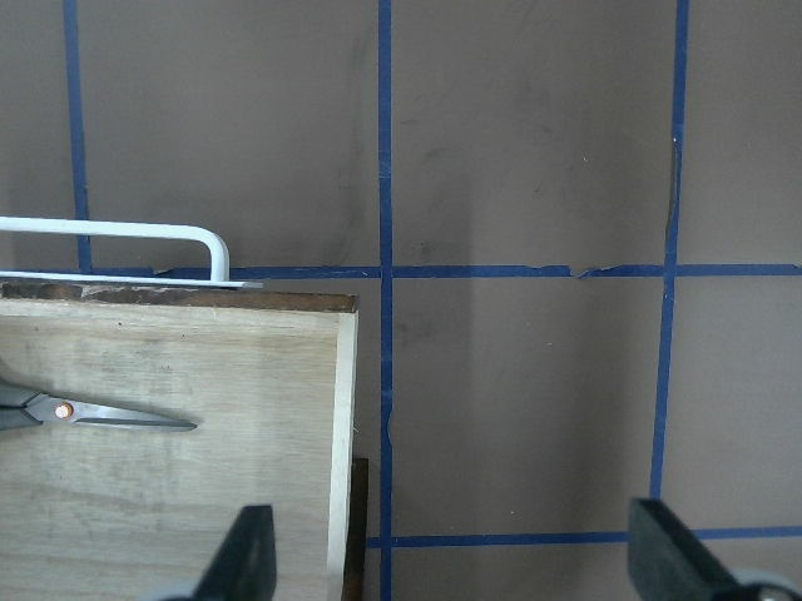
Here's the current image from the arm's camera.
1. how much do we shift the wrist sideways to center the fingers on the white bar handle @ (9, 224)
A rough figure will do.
left 23 centimetres
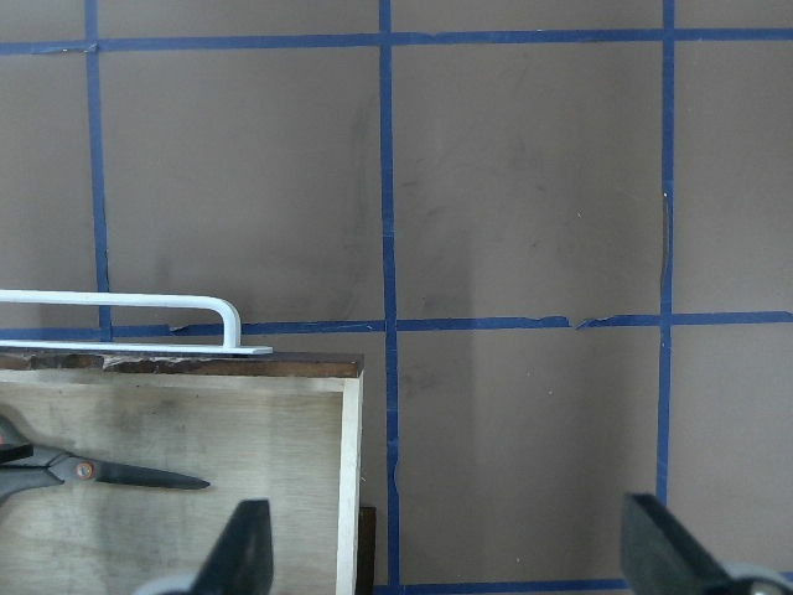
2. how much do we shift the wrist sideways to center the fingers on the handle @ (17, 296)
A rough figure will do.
left 24 centimetres
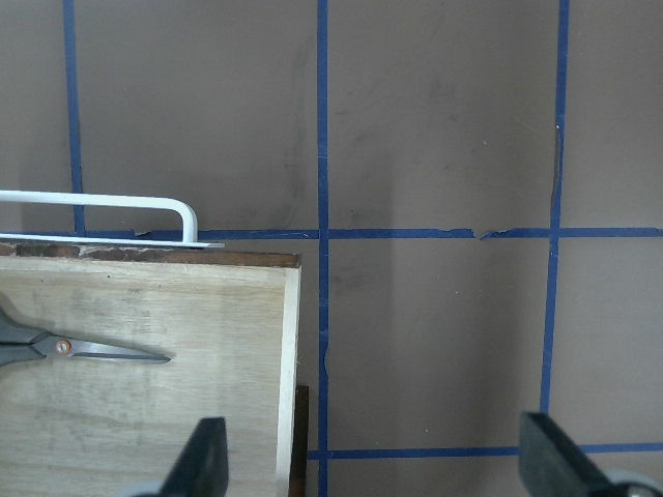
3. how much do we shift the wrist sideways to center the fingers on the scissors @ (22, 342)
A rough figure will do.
left 24 centimetres
